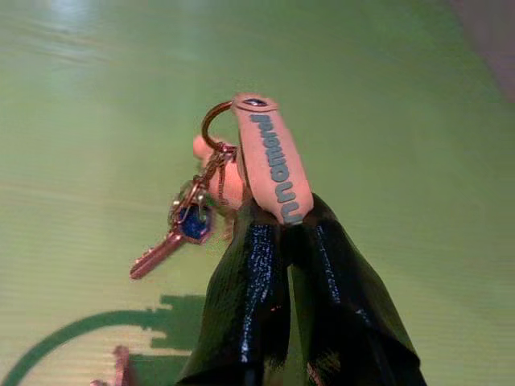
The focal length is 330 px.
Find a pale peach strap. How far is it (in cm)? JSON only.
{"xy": [276, 176], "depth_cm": 8.9}
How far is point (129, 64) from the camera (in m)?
0.231
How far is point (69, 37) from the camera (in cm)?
23.1
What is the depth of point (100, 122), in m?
0.192
